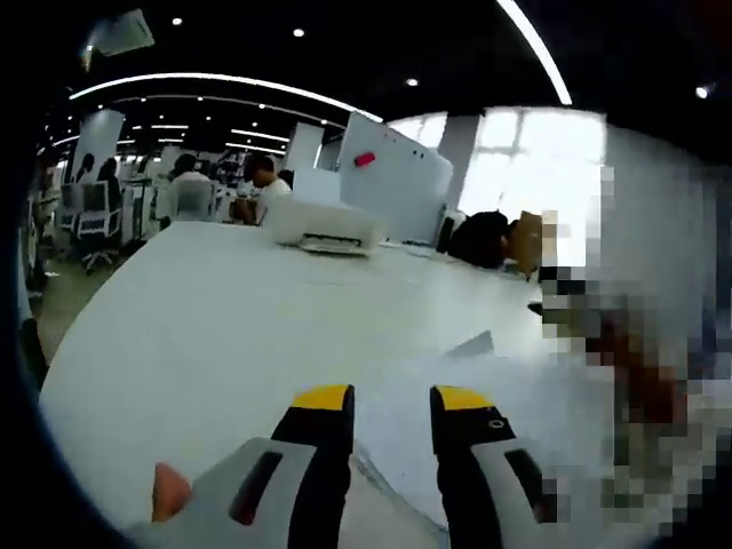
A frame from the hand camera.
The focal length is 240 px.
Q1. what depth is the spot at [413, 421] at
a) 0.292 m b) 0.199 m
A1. b

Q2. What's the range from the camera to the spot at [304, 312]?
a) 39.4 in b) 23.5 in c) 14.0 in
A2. c

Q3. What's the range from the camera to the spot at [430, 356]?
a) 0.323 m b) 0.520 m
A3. a

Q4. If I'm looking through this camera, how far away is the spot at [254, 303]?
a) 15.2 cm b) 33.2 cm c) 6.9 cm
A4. b

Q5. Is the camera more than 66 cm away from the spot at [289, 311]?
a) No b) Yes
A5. a

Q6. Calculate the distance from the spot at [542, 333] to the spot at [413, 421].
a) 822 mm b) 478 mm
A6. b

